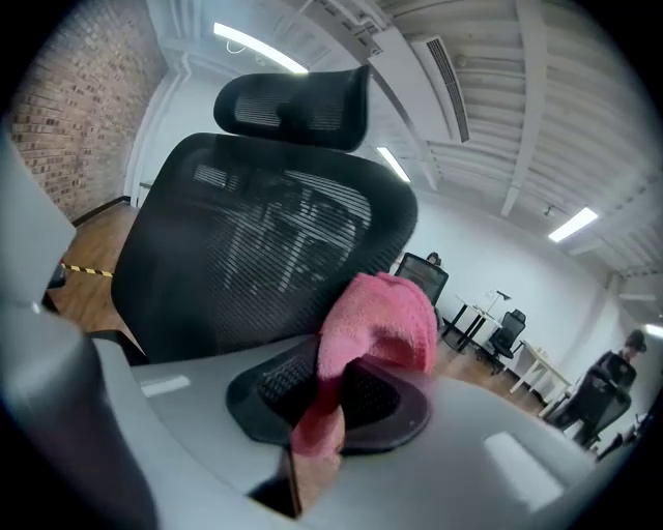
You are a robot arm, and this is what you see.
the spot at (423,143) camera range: 2.03 meters.
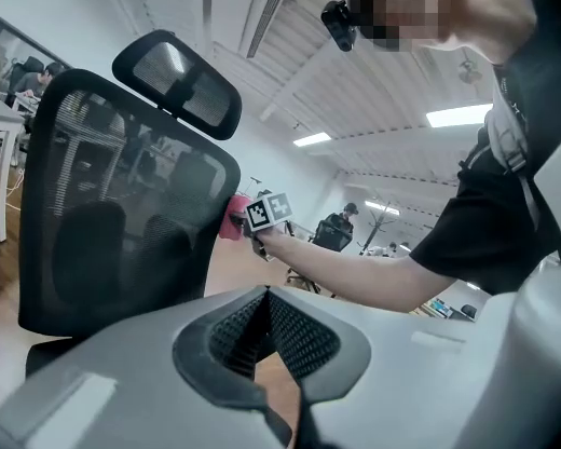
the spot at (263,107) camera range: 3.32 meters.
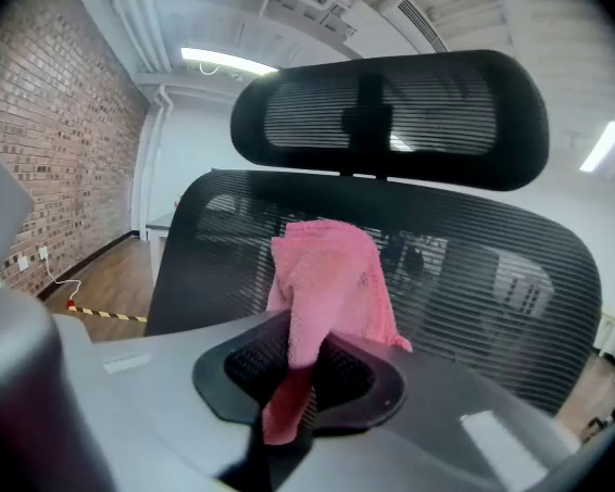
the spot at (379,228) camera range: 0.14 meters.
